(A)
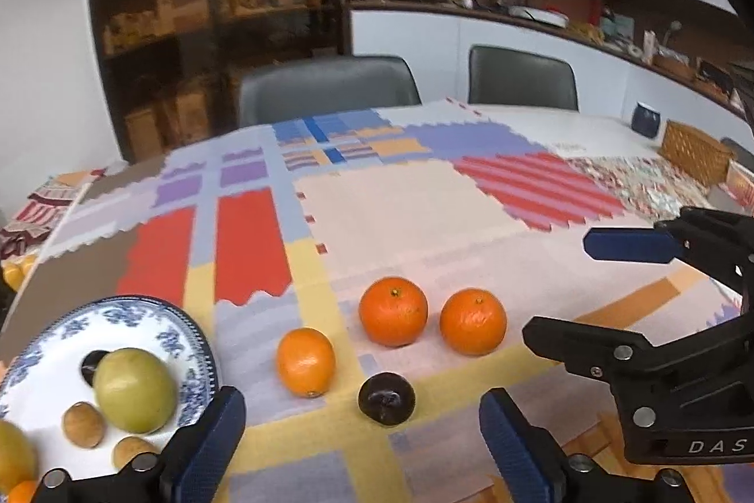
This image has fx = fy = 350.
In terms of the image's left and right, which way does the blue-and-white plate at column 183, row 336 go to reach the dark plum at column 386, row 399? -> right
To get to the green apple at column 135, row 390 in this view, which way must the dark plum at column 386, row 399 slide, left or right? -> left
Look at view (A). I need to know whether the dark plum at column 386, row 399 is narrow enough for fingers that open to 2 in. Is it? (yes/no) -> yes
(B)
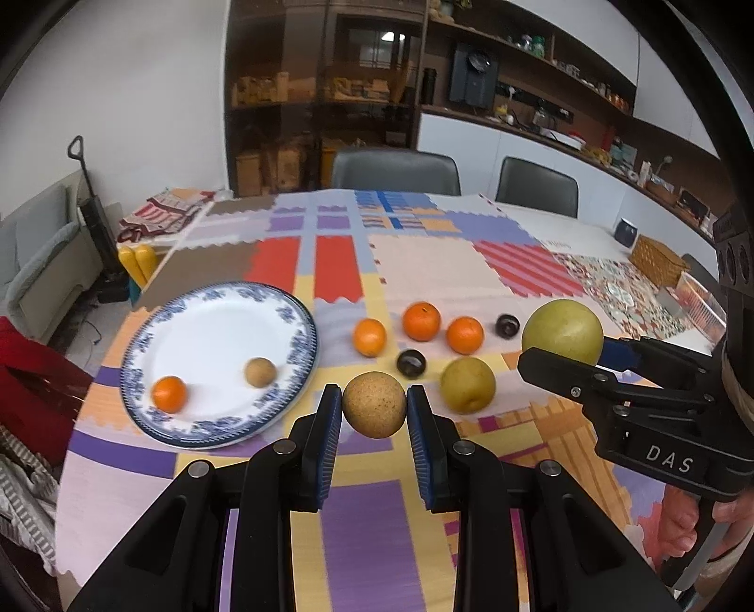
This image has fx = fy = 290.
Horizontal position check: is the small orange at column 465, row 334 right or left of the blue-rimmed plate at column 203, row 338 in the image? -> right
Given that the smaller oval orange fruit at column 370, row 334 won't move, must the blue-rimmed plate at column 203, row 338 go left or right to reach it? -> right
